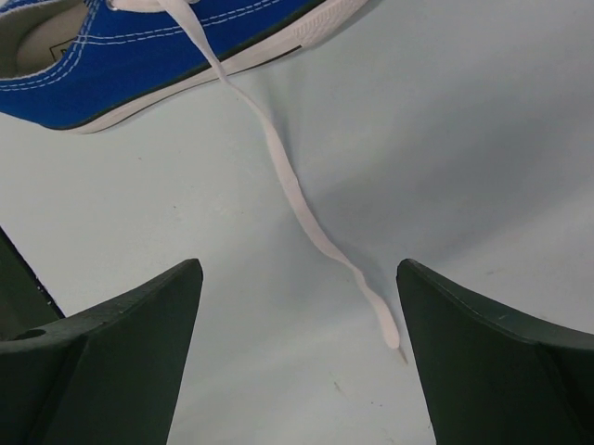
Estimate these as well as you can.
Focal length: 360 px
Question: Would the surface at 195,378 be more than 10 centimeters from the camera in this shot?
Answer: Yep.

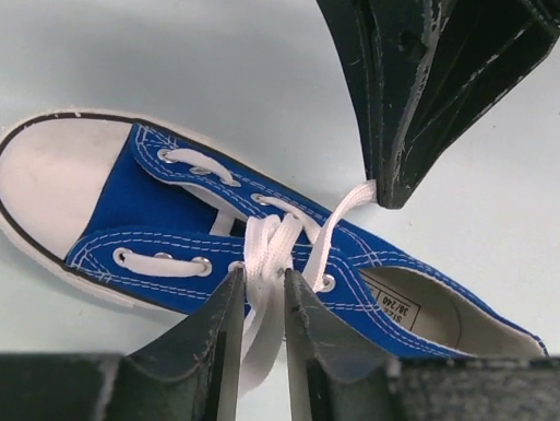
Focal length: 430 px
Question: Would the surface at 391,330 be more than 10 centimeters from the camera in this shot?
Answer: Yep.

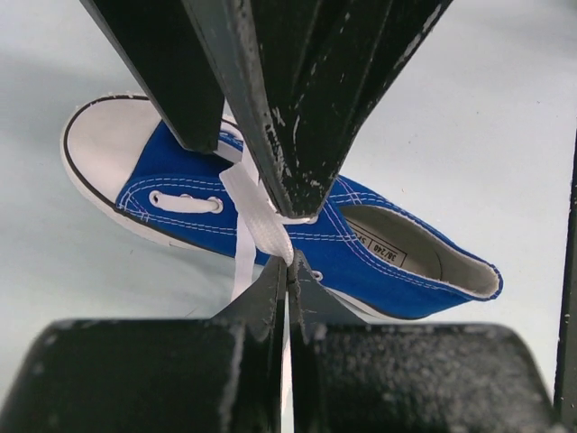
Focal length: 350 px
Question: Would the surface at 482,137 be more than 21 centimeters from the camera in this shot?
Answer: Yep.

